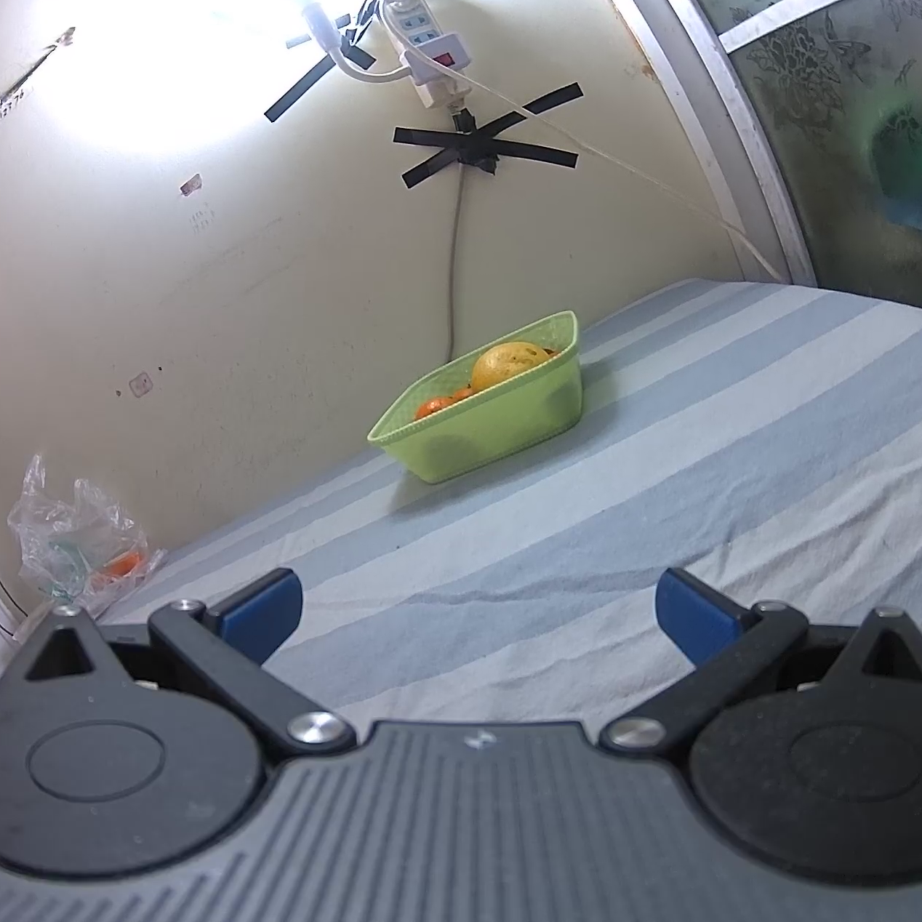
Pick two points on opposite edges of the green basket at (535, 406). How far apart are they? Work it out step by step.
Real size ≈ 15.1 cm
Edges: (388, 452), (579, 362)
Size in pixels = √((579 − 388)² + (452 − 362)²) = 211 px
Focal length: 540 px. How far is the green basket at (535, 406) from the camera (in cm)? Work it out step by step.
Distance from the camera = focal length × real size / size in pixels = 540 × 15.1 / 211 = 38.6 cm
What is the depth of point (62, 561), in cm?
57.8
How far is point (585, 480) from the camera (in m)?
0.30
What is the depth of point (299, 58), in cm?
48.4
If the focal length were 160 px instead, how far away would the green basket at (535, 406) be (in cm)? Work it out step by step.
Distance from the camera = focal length × real size / size in pixels = 160 × 15.1 / 211 = 11.5 cm
